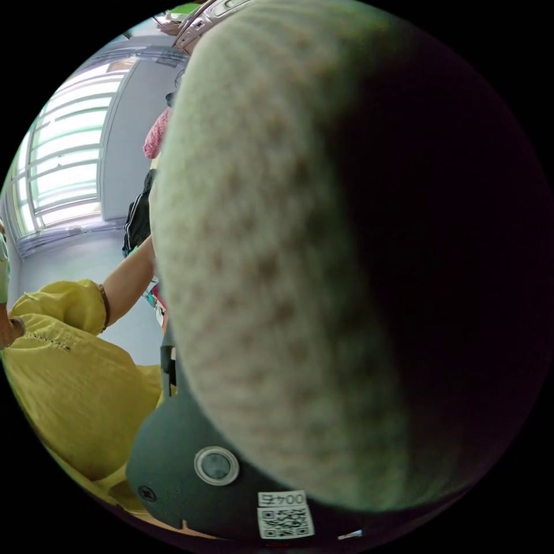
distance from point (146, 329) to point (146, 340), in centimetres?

Around 19.7 centimetres, point to point.

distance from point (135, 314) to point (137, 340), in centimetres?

Around 44.2 centimetres, point to point.

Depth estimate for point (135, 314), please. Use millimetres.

2093 millimetres or so.

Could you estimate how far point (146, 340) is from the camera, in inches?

Looks like 82.0 inches.

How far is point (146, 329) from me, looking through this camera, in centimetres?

Its depth is about 213.9 centimetres.

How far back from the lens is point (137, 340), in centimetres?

Close to 197.0 centimetres.

